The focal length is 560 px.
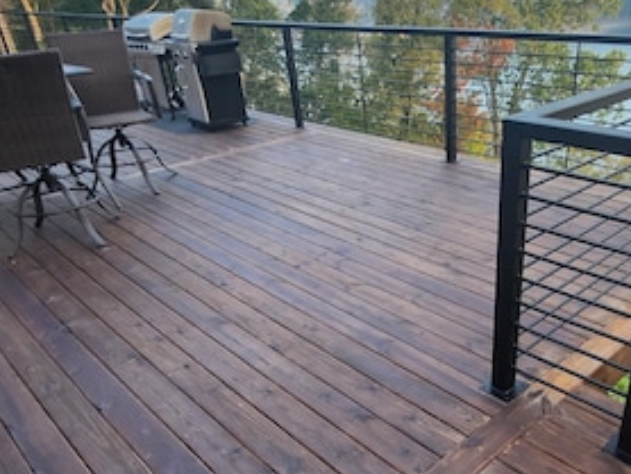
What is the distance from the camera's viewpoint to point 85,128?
11.6ft

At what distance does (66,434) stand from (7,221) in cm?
229

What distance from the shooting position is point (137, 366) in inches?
87.2

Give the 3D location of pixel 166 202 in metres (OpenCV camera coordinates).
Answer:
(-0.89, -0.16, 3.94)

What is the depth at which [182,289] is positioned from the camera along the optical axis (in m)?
2.78

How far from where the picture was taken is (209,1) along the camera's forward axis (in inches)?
766

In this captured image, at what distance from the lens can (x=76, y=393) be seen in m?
2.10

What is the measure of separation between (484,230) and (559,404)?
153 cm

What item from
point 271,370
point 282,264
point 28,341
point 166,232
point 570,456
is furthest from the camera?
point 166,232

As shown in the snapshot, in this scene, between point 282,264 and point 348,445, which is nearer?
point 348,445

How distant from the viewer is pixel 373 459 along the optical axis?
1600 mm

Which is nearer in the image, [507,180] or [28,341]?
[507,180]

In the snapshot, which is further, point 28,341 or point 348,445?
point 28,341

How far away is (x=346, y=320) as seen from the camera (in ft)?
7.70

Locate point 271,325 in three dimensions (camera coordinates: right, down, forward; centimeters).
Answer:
(-16, 39, 238)

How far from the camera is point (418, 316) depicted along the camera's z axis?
2321 mm

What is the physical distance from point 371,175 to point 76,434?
8.93ft

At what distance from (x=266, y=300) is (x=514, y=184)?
1.40 m

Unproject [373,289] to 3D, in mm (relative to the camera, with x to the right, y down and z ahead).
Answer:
(286, 258, 2585)

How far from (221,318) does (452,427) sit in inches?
46.1

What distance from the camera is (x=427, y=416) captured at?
1.74 metres

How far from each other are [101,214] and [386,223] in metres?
1.80

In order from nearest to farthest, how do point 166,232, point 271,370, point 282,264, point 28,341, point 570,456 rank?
point 570,456 < point 271,370 < point 28,341 < point 282,264 < point 166,232
